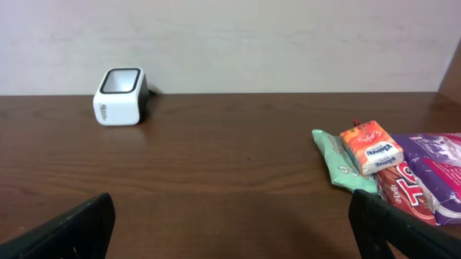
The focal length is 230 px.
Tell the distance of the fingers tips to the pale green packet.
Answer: 27.0 cm
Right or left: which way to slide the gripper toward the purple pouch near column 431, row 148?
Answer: Right
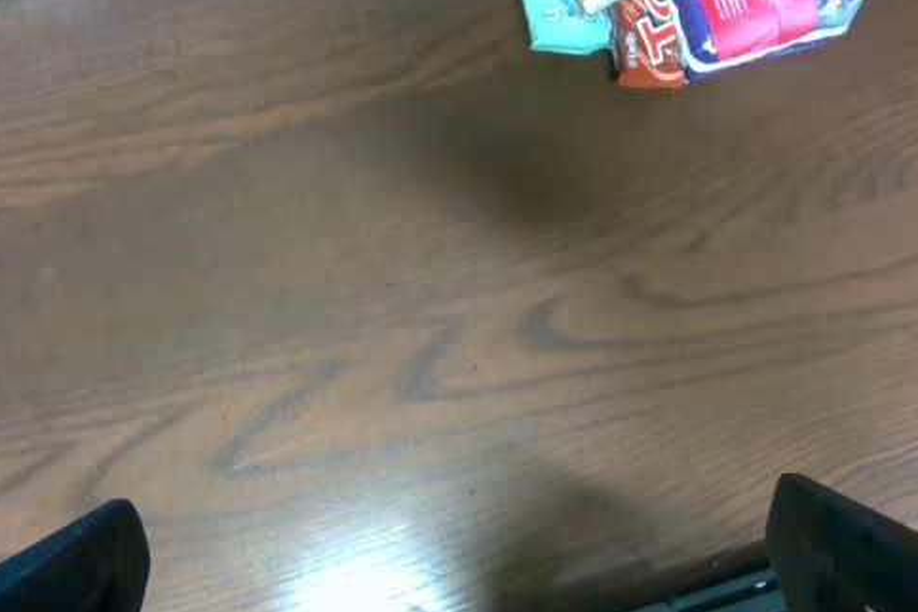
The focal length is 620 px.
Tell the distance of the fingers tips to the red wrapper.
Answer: 44.3 cm
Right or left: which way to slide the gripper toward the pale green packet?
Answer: Right
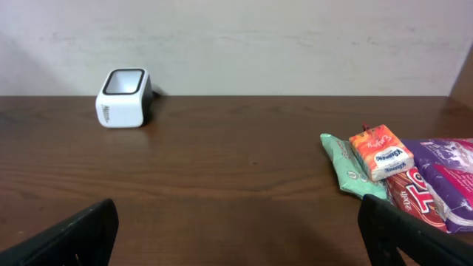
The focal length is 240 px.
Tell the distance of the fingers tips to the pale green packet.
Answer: 26.9 cm
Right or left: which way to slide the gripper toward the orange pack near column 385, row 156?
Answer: Right
